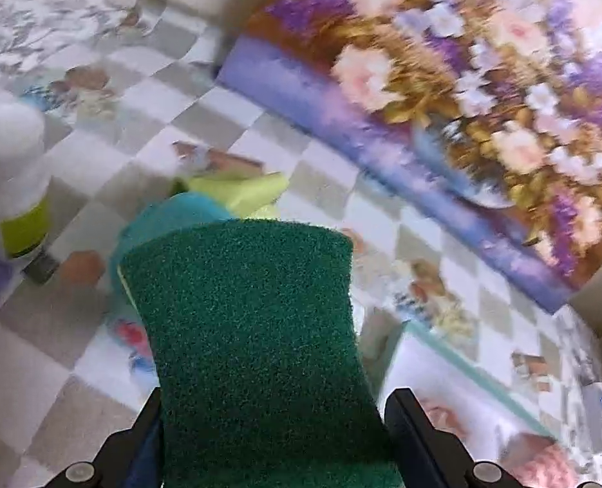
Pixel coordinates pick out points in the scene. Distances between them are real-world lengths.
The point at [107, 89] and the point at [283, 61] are 201 millimetres apart.
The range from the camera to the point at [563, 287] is 509 millimetres.
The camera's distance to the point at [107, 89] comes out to 363 millimetres.
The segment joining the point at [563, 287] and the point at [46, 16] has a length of 848 millimetres.
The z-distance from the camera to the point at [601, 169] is 420 millimetres.
